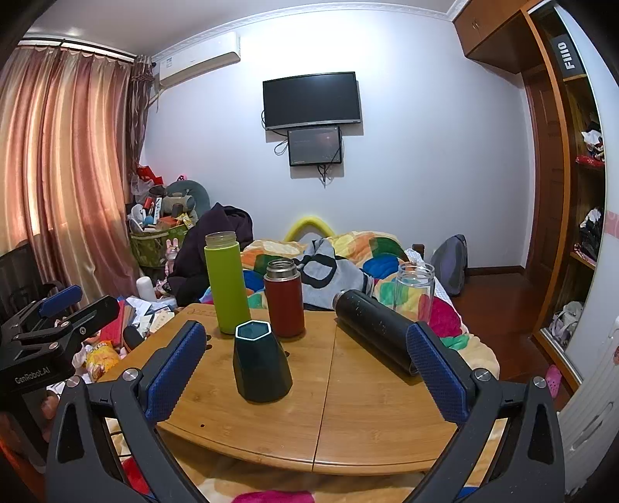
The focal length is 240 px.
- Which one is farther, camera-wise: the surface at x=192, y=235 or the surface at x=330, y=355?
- the surface at x=192, y=235
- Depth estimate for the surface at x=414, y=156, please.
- 162.2cm
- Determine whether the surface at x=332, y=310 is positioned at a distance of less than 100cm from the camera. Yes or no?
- yes
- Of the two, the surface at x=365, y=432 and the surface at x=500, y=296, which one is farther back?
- the surface at x=500, y=296
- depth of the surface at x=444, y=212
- 172.0cm
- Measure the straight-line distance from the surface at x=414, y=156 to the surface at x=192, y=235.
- 166.4cm
